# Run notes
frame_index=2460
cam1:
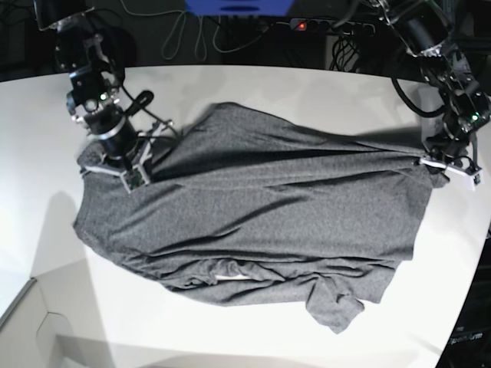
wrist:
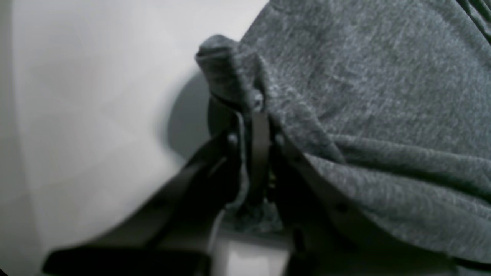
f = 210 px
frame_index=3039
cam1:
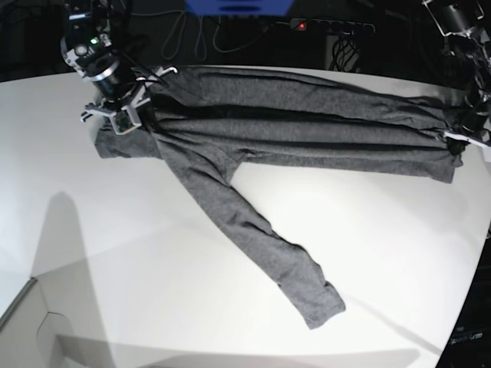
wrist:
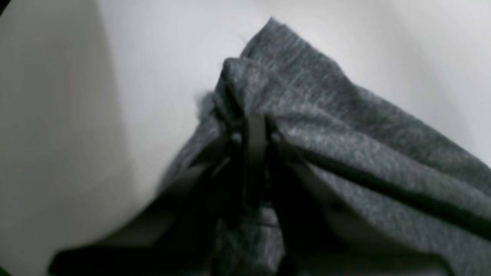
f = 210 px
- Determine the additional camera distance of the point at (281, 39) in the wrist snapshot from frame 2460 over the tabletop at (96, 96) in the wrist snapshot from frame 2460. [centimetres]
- About 2.4 centimetres
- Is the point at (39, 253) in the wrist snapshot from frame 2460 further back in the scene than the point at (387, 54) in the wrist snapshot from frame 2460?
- No
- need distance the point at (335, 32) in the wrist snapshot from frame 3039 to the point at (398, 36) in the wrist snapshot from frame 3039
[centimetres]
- About 6.6 centimetres
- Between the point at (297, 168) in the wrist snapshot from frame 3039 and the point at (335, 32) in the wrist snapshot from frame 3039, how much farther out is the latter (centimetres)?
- About 9.3 centimetres
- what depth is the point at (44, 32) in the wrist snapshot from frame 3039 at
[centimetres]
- About 12.9 centimetres
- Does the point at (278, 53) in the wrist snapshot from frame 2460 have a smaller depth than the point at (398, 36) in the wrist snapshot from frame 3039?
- Yes
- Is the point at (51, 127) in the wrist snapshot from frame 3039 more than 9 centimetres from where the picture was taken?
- Yes
